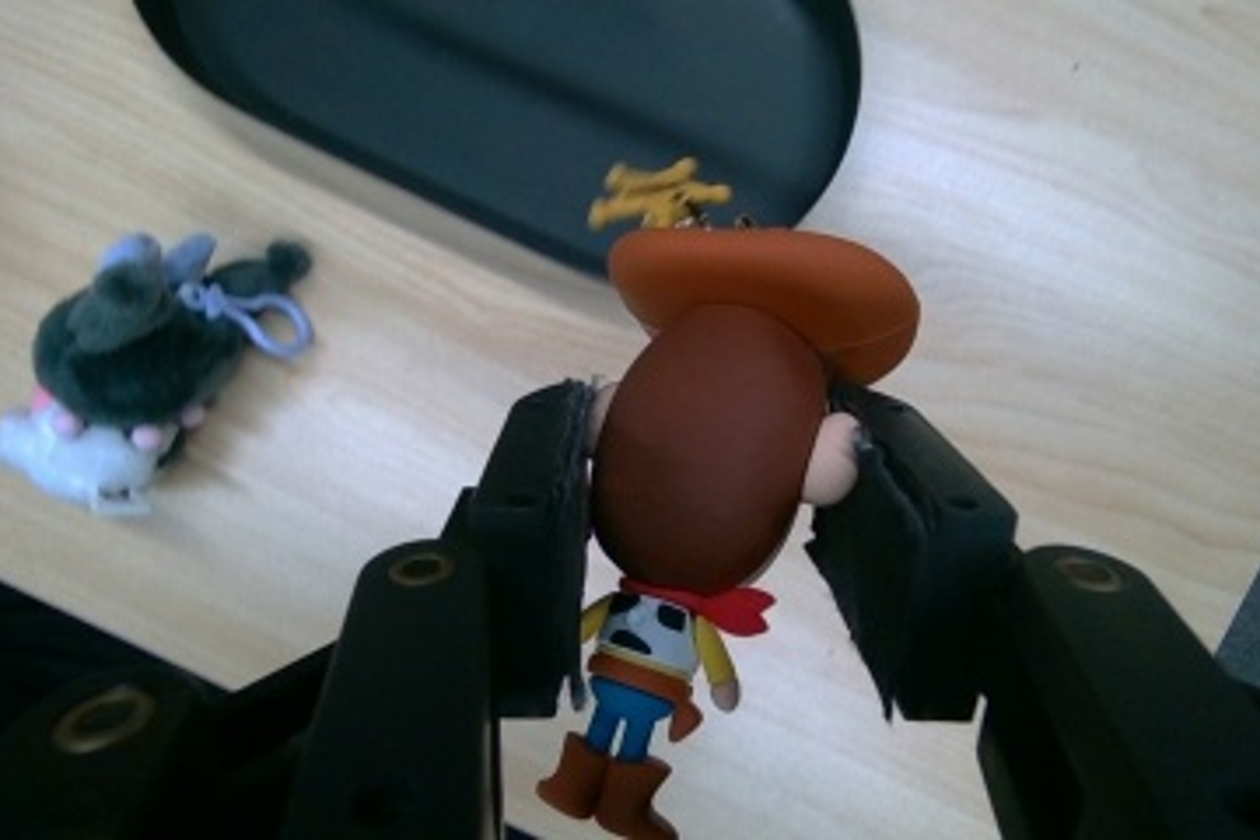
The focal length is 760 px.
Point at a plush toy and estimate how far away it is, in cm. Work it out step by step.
Location: (145, 337)
Edges: (33, 476), (243, 261)
Span in the image = √((243 - 33)² + (476 - 261)²) = 301 px
True span ≈ 11.4 cm
Distance = focal length × true span / span in the image = 760 × 11.4 / 301 = 28.8 cm
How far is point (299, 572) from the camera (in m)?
0.331
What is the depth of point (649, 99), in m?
0.308
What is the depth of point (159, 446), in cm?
29.9
